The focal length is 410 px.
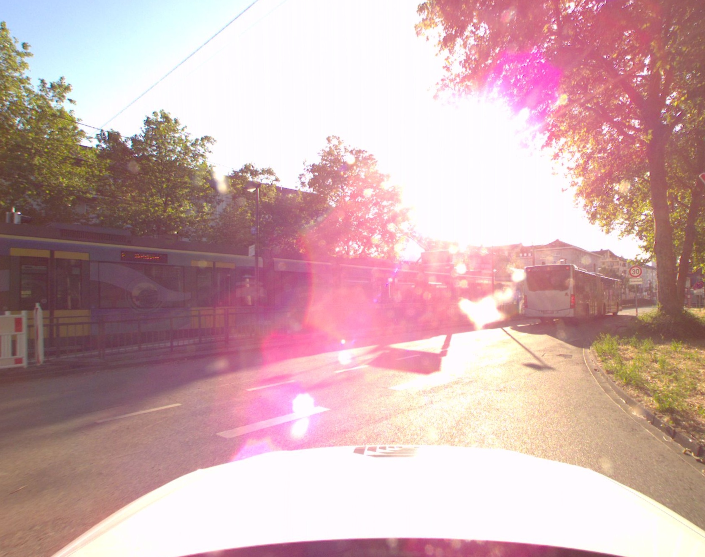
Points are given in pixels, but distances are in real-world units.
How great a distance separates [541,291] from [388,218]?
2323 centimetres

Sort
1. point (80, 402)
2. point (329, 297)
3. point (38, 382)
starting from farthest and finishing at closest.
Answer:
point (329, 297) > point (38, 382) > point (80, 402)

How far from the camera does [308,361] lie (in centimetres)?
934

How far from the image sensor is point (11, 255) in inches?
395

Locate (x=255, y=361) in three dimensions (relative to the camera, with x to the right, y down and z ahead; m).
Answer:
(-2.19, 1.88, 9.55)

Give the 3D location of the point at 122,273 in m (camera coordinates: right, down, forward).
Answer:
(-6.22, -0.14, 11.67)

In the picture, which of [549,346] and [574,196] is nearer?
[549,346]

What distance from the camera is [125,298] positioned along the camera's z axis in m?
11.7

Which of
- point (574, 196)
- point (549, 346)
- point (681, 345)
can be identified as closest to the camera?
point (681, 345)

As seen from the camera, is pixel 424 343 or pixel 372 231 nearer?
pixel 424 343

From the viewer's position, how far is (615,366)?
686 centimetres

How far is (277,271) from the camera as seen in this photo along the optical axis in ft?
50.9

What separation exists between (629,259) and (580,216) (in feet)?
11.5

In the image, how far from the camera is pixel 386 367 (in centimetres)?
849

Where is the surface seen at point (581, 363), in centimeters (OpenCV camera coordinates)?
(505, 184, 858)

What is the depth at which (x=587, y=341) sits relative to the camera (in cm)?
1277

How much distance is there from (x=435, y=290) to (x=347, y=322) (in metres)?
10.4

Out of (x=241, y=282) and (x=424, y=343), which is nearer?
(x=424, y=343)

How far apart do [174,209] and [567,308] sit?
26.5m

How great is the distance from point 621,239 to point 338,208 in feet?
80.9

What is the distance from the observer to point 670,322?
11.3 m

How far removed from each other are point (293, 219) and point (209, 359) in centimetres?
2681

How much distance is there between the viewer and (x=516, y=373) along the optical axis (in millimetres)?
7677
